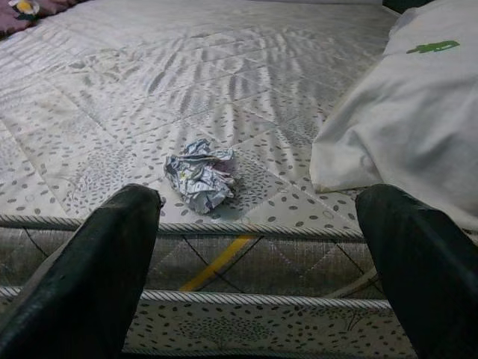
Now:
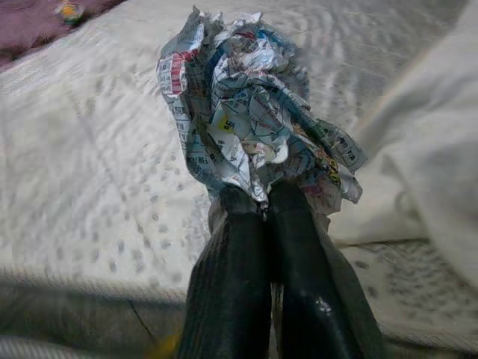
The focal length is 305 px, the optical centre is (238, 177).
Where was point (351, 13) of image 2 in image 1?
[299, 38]
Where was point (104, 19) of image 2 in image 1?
[63, 18]
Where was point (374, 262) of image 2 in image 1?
[349, 200]
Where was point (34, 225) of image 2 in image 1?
[76, 187]
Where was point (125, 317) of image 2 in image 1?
[179, 245]
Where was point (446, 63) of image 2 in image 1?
[387, 73]
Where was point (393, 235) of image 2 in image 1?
[359, 183]
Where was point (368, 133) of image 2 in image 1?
[340, 118]
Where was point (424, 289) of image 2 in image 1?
hidden
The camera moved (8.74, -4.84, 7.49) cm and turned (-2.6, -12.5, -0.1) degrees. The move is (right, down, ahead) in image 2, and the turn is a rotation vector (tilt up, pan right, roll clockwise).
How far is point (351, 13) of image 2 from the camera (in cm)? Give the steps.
In image 1: (299, 38)
Lens distortion: small
With the camera's turn undone = (299, 38) rotated by (2.6, 12.5, 0.1) degrees = (375, 10)
Parallax in x = 375 - 351 = 24 px
Pixels from centre = 375 - 238 = 137 px
Depth = (focal length * move right - pixels from centre * move ahead) / parallax = (305 * 8.74 - 137 * 7.49) / 24 = (2665.7 - 1026.13) / 24 = 1639.57 / 24 = 68.3 cm
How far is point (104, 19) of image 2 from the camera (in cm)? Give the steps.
In image 1: (63, 18)
Lens distortion: small
With the camera's turn undone = (63, 18) rotated by (2.6, 12.5, 0.1) degrees = (140, 16)
Parallax in x = 140 - 104 = 36 px
Pixels from centre = 140 - 238 = -98 px
Depth = (focal length * move right - pixels from centre * move ahead) / parallax = (305 * 8.74 - (-98) * 7.49) / 36 = (2665.7 - (-734.02)) / 36 = 3399.72 / 36 = 94.4 cm
